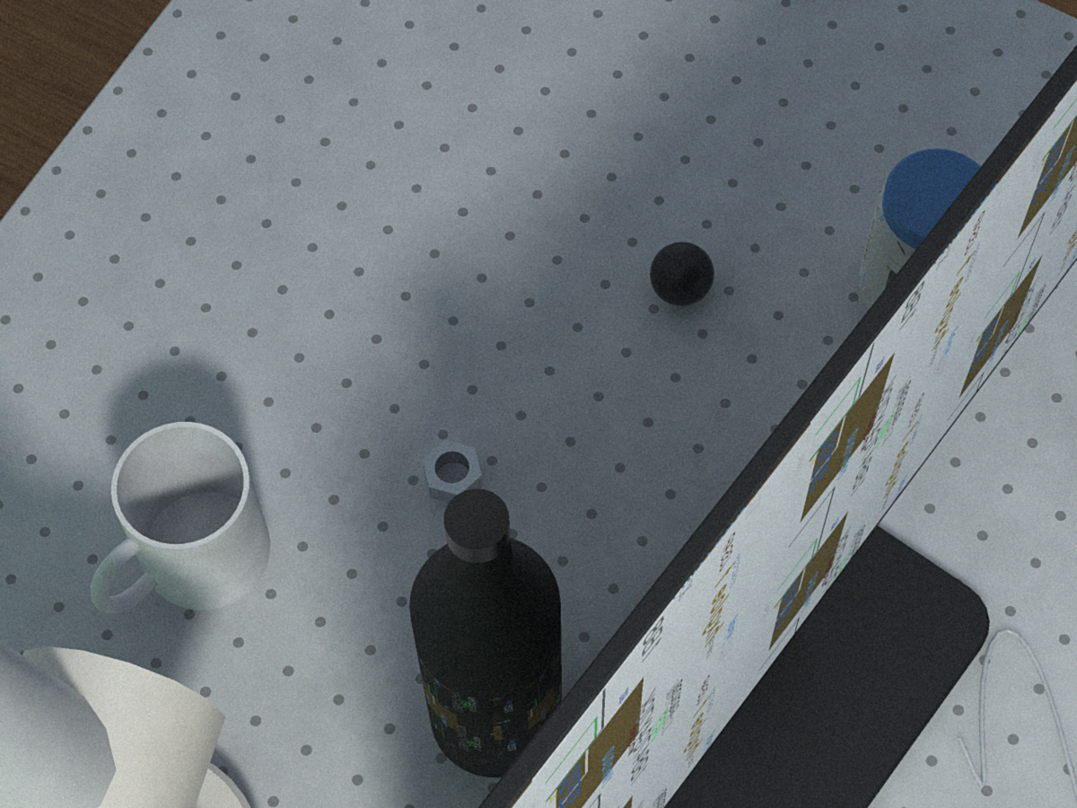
Question: How far apart, point to point, are the bottle located at (486,637) and the mug located at (183,506)?
Answer: 0.32 meters

Question: Tell me how far into the scene the mug located at (183,506) sits, measured from the camera.
Answer: 1.37 meters

Question: Can you tell how far the spot at pixel (425,539) is from the camera?
Answer: 1.37 meters

Question: Give me the range from the camera to the ball located at (681,274).
Answer: 1.40 meters

Question: Is the spot at pixel (671,433) more in the foreground than the spot at pixel (847,533)? (yes/no)
Answer: no

Question: Which is farther out, the bottle located at (486,637) or the spot at pixel (706,779)?
Answer: the spot at pixel (706,779)

